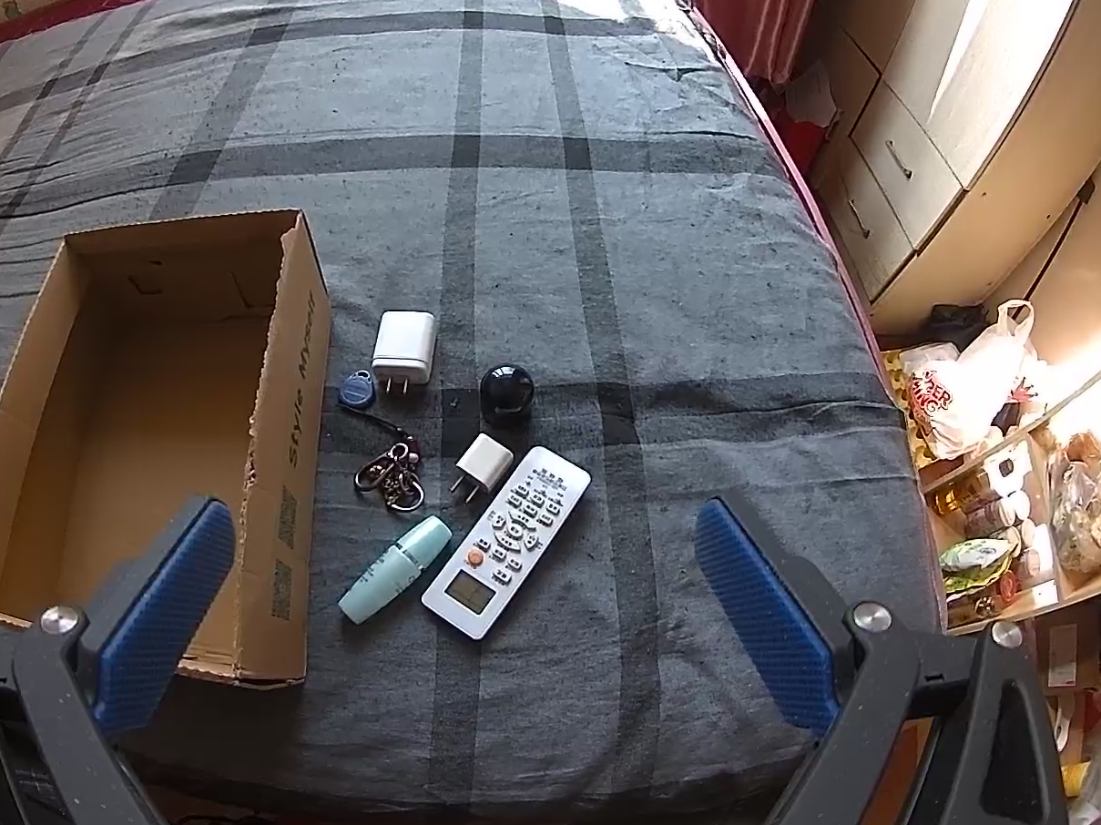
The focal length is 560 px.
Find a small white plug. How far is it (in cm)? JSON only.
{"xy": [484, 461], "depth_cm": 36.5}
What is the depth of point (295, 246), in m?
0.346
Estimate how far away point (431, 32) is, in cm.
69.4
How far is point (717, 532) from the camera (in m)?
0.103
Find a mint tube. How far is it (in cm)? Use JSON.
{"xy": [397, 565], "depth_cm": 32.7}
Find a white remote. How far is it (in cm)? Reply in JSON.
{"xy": [507, 552], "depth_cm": 33.7}
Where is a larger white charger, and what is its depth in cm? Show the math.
Position in the image: (402, 342)
Edges: (400, 386), (406, 311)
Apparent size = √((406 - 400)² + (386 - 311)²) = 75 px
Real size ≈ 5.8 cm
Depth = focal length · real size / apparent size = 560 · 5.8 / 75 = 43.3 cm
